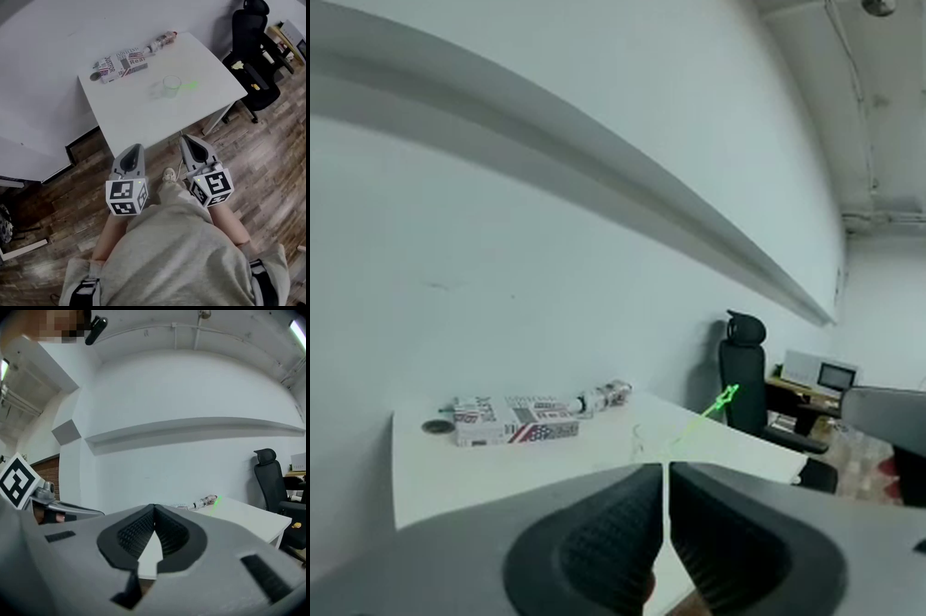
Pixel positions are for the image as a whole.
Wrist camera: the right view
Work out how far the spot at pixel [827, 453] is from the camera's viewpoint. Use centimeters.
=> 206.0
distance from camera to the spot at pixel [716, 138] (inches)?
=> 38.2
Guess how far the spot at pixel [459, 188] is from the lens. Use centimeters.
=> 60.3
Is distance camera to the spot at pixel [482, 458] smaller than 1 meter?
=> Yes.
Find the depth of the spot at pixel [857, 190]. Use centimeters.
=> 267.3
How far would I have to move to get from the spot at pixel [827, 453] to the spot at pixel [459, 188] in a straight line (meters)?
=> 3.309
